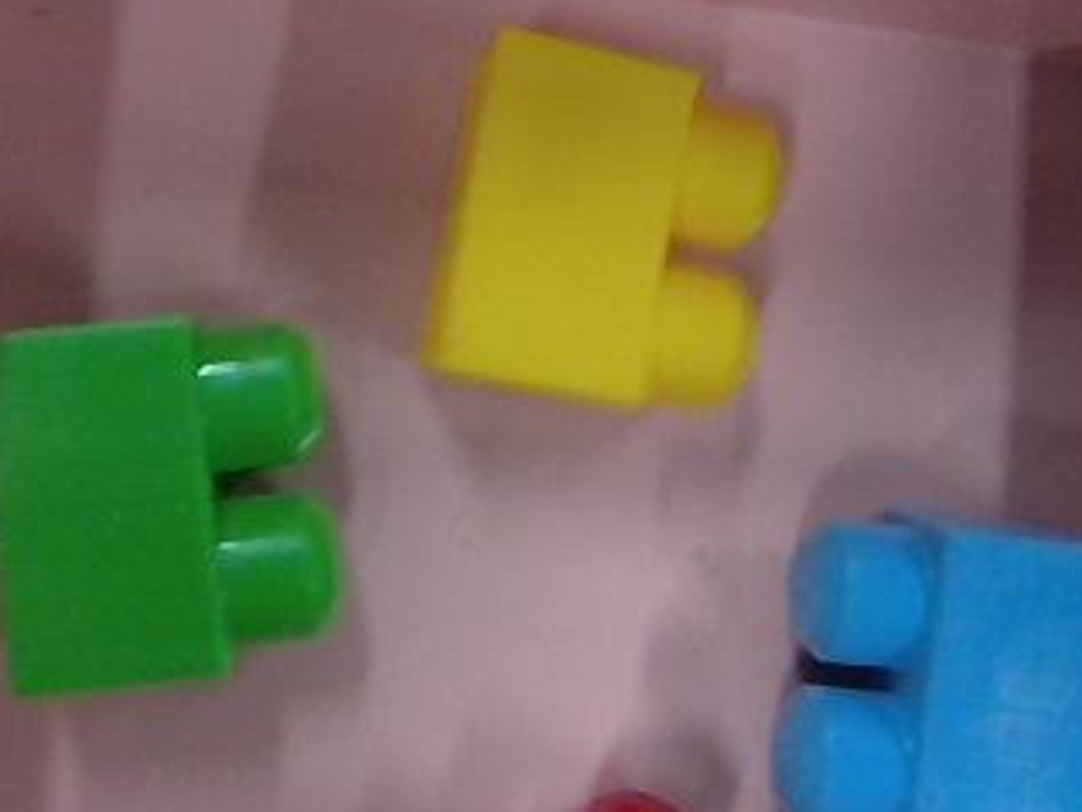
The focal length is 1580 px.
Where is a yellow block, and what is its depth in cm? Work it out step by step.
Location: (599, 158)
Endpoints: (579, 394), (638, 58)
Apparent size = sqrt((638 - 579)^2 + (394 - 58)^2) = 341 px
Actual size ≈ 6.1 cm
Depth = focal length * actual size / apparent size = 1580 * 6.1 / 341 = 28.3 cm
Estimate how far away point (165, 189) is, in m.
0.305
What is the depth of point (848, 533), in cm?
29.9
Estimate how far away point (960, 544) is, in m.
0.288
